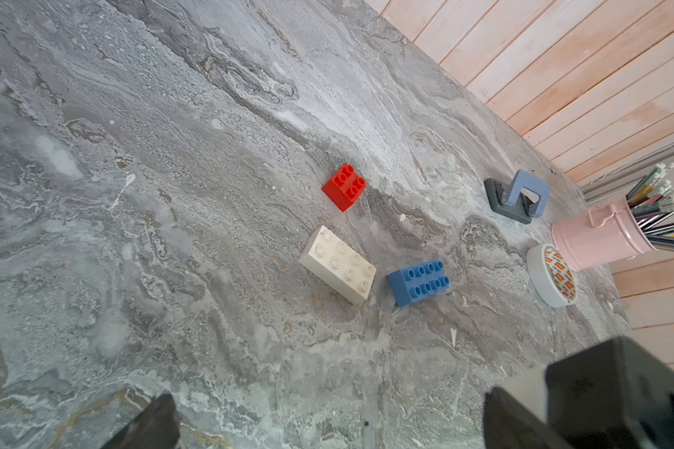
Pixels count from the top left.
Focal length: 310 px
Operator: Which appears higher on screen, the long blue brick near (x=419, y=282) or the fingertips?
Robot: The long blue brick near (x=419, y=282).
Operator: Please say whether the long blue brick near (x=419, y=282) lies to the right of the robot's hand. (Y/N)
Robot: Y.
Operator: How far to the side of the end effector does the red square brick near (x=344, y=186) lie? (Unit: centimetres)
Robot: 1.3 right
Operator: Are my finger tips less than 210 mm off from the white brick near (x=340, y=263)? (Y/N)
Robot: Y.
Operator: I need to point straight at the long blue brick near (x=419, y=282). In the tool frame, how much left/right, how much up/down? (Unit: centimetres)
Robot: 8.7 right, 9.6 down
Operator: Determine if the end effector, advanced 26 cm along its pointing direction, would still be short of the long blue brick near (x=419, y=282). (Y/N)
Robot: N.
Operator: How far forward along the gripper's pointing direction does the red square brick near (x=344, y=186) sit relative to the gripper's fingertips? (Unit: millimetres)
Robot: 223
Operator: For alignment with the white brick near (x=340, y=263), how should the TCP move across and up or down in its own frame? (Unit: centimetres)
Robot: 0.7 right, 5.5 down
